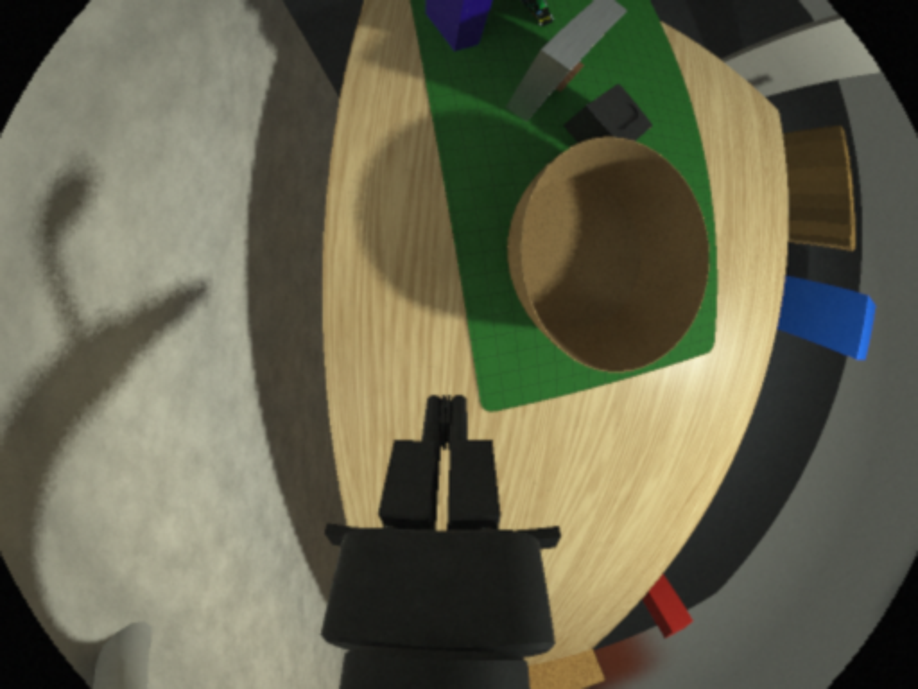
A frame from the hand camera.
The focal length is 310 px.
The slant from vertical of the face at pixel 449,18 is 0 deg.
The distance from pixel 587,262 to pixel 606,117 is 176 mm.
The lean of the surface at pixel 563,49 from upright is 90 deg.
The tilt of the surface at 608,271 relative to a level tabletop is 0 deg.
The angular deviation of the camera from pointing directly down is 17 deg.
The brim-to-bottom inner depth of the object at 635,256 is 105 mm.
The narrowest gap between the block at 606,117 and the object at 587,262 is 11 mm.
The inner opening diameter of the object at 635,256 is 222 mm.
